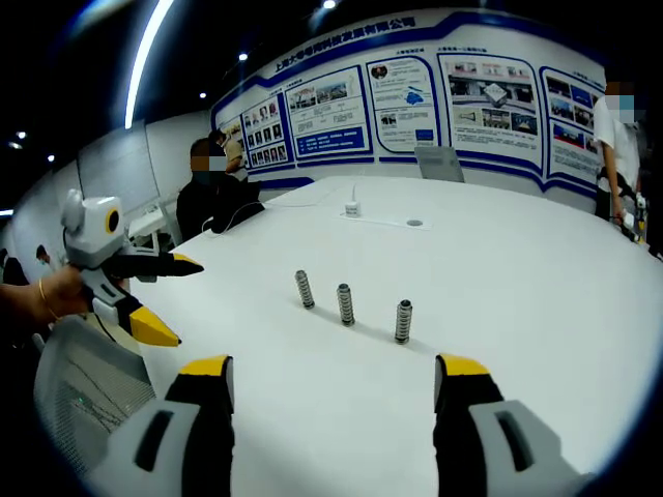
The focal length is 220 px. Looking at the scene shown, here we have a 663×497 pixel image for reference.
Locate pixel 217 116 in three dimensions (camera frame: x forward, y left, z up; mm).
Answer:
(3346, 2462, 2907)

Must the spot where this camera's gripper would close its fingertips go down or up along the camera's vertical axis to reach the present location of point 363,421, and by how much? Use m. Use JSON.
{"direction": "down", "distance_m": 0.086}

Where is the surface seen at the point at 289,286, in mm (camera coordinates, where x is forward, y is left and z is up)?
(354, 76, -50)

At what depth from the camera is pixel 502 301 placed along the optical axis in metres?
0.24

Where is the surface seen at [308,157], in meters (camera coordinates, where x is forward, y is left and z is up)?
(2.741, 0.371, 1.338)

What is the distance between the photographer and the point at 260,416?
0.530 ft

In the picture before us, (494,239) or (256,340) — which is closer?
(256,340)

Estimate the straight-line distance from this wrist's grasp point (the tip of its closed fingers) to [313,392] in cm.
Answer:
9.9

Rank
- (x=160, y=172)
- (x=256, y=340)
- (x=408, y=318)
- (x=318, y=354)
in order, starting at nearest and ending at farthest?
(x=408, y=318) < (x=318, y=354) < (x=256, y=340) < (x=160, y=172)

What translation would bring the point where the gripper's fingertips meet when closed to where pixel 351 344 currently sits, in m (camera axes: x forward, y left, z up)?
(0.111, -0.015, -0.040)

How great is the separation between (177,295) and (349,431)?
0.41 metres

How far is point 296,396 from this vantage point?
18.4cm

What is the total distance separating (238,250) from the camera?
520mm

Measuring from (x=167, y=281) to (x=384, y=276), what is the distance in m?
0.51

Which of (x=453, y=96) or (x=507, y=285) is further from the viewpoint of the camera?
(x=453, y=96)

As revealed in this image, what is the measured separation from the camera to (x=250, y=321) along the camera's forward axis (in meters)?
0.29

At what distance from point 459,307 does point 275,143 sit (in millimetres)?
3390

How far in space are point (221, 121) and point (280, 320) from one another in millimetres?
4738

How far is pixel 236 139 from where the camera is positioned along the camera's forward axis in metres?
3.35

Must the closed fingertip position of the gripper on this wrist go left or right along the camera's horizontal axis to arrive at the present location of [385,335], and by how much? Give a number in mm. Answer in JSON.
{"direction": "right", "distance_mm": 55}

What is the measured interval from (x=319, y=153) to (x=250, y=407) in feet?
9.37

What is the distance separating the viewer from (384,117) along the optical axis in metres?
1.89

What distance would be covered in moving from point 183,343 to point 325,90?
2759 mm

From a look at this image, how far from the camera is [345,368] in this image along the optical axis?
209 mm

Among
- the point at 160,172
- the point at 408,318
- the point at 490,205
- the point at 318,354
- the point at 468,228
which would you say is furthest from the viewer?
the point at 160,172

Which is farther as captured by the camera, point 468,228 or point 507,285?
point 468,228

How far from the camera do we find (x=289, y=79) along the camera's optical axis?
7.093 feet
